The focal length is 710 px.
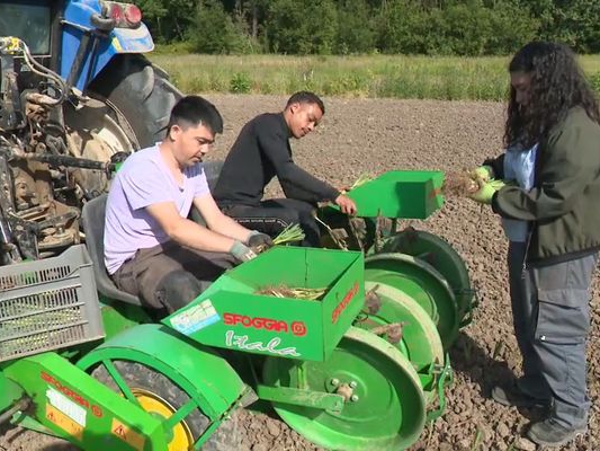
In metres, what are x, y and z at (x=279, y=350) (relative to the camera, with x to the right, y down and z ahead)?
(-0.07, 0.40, 2.28)

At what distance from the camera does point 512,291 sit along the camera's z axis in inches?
119

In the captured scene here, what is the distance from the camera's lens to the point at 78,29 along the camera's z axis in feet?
13.4

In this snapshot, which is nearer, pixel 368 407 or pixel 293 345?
pixel 293 345

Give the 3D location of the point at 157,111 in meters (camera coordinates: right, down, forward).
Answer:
(-0.86, -0.69, 4.26)

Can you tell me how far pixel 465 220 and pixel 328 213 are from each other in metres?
2.03

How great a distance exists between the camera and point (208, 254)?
3.04 meters

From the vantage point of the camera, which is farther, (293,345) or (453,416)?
(453,416)

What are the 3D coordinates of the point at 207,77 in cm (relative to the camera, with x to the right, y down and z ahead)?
(-207, -333, 1590)

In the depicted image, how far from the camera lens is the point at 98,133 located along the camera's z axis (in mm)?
4279

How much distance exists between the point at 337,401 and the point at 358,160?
5264mm

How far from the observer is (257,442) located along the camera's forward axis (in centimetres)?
283

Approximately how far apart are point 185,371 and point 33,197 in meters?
1.83

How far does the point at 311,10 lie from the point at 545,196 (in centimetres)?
3592

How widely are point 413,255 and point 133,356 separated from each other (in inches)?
64.7

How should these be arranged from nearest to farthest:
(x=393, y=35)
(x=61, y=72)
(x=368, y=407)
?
1. (x=368, y=407)
2. (x=61, y=72)
3. (x=393, y=35)

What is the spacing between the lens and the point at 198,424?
2.39m

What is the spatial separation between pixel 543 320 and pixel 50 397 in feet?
6.06

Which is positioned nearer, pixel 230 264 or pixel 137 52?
pixel 230 264

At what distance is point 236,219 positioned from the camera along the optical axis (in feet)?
11.6

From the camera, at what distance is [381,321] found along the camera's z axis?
291 centimetres

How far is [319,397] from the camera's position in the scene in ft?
8.36

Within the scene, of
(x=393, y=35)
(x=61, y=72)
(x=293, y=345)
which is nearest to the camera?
(x=293, y=345)
